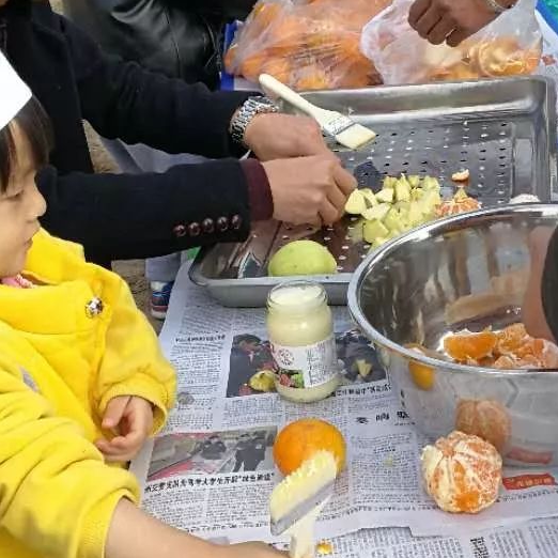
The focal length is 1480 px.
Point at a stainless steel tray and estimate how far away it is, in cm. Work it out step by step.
Position in the image: (413, 149)
Opposite edges: (194, 281), (551, 93)
Size in pixels = sqrt((551 - 194)^2 + (281 - 93)^2) = 403 px
Actual size: about 41.9 cm
Distance from the camera = focal length * actual size / size in pixels = 1480 * 41.9 / 403 = 153.9 cm
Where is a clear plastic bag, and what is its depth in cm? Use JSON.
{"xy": [323, 20], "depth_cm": 185.4}
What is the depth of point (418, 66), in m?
1.715
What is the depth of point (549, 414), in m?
1.054
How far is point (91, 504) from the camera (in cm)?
101.2
